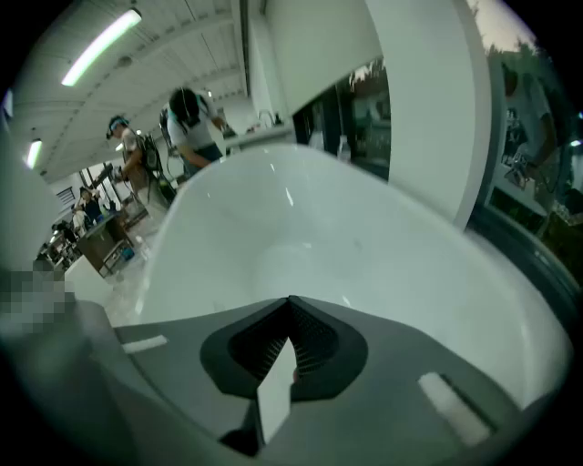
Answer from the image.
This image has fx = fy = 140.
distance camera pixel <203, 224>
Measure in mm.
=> About 597 mm.
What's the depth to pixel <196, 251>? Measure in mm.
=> About 461 mm.
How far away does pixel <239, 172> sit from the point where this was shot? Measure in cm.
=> About 75.7 cm.
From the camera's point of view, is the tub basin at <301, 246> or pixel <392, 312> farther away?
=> The tub basin at <301, 246>.
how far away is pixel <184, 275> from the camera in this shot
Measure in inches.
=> About 13.6 in.
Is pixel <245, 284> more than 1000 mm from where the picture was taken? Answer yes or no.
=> No.
